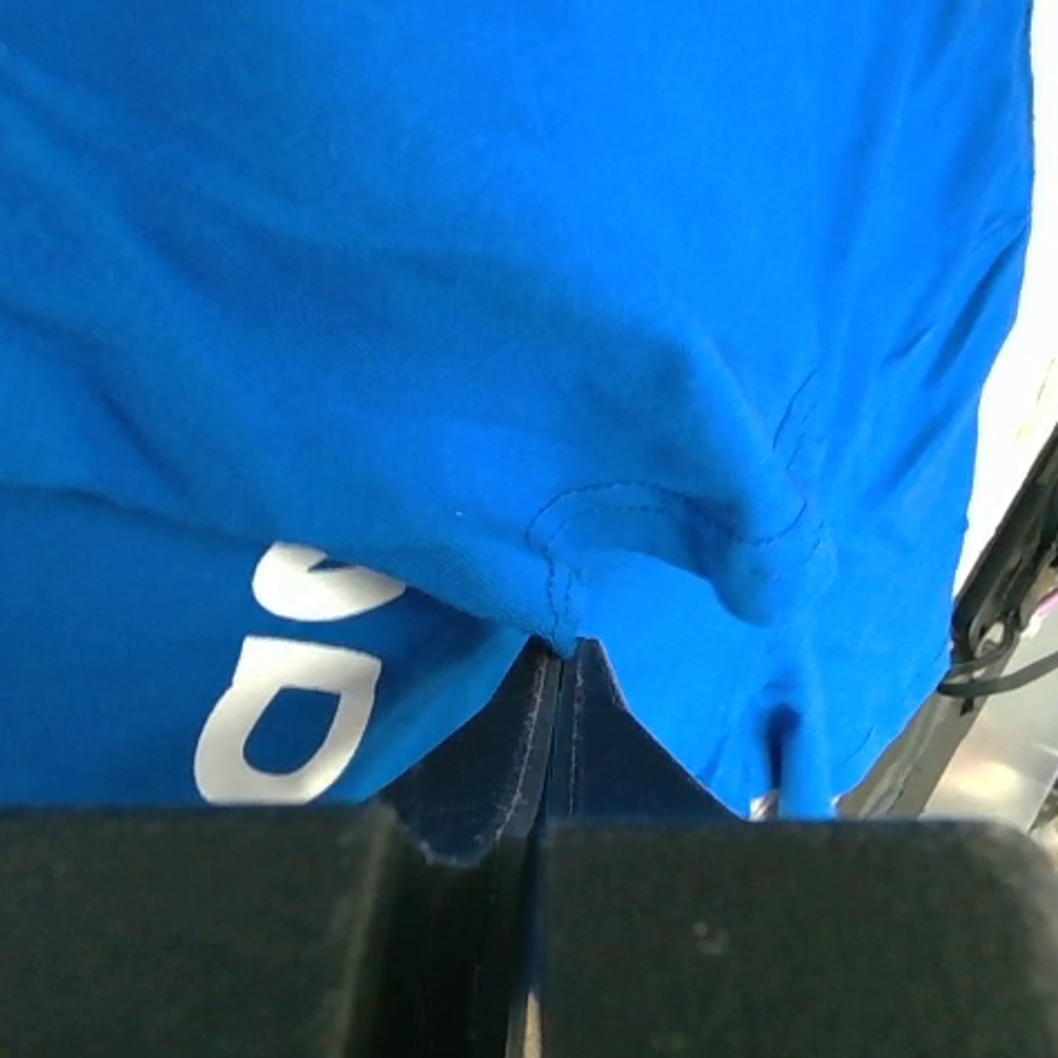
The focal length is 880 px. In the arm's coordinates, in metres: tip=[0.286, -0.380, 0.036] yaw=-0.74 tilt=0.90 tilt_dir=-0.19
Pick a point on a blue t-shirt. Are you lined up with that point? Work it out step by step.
Blue t-shirt: pixel (442, 290)
Where the gripper would land, going straight down: (518, 629)
Error right in the image: about -0.018 m
Error up in the image: about 0.062 m
Image right, in the arm's axes = (cos(yaw), sin(yaw)) = (cos(-0.74), sin(-0.74)) = (0.738, -0.674)
Image up, in the arm's axes = (-sin(yaw), cos(yaw)) = (0.674, 0.738)
Move = error right * image right + error up * image up = -0.018 * (0.738, -0.674) + 0.062 * (0.674, 0.738) = (0.029, 0.058) m
Target = tip + move = (0.286, -0.380) + (0.029, 0.058) = (0.315, -0.322) m
Length of the move = sqrt(0.029^2 + 0.058^2) = 0.065 m
Lined up (within 0.02 m)? 0.065 >= 0.02, so no
